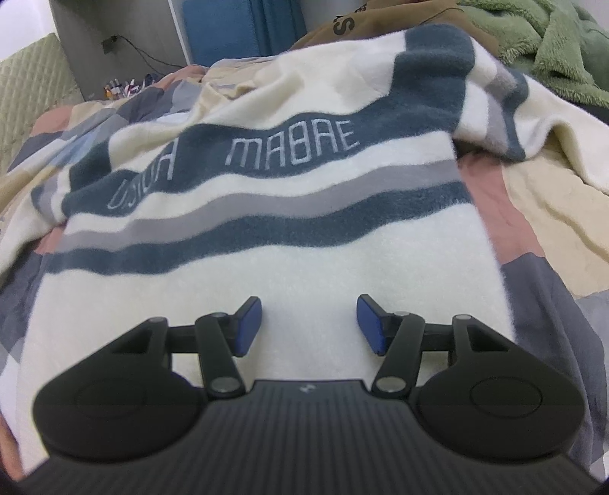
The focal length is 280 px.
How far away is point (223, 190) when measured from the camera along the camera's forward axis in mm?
239

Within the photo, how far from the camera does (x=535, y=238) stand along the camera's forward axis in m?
0.195

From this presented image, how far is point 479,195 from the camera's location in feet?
0.771

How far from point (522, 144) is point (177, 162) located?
1.298 ft

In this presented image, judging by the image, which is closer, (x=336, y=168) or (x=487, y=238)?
(x=487, y=238)

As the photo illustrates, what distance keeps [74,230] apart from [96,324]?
0.557ft

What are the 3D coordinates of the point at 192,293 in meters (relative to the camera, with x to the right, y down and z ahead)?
(-0.082, 0.040, 0.183)

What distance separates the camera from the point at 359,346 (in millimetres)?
141

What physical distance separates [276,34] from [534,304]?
2319mm

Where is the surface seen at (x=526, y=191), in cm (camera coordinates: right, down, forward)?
(23.0, -4.7, 23.3)

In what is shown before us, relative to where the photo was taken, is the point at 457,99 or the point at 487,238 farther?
the point at 457,99

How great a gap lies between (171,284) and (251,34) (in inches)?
57.54

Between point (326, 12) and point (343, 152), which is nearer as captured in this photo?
point (343, 152)

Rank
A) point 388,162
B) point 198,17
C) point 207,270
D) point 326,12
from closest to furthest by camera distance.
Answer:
point 207,270 < point 388,162 < point 198,17 < point 326,12

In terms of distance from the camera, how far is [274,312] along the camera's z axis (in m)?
0.164

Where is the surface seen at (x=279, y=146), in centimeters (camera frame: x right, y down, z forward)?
(-3.1, -9.4, 28.5)

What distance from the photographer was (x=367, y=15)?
1.127ft

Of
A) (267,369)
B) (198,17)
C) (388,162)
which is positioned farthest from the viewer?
(198,17)

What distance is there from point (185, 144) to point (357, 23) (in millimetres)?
332

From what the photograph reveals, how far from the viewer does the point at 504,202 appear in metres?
0.230

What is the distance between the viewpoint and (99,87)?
1.082 m

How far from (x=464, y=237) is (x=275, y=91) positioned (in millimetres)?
278

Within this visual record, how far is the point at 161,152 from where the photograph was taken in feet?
0.930
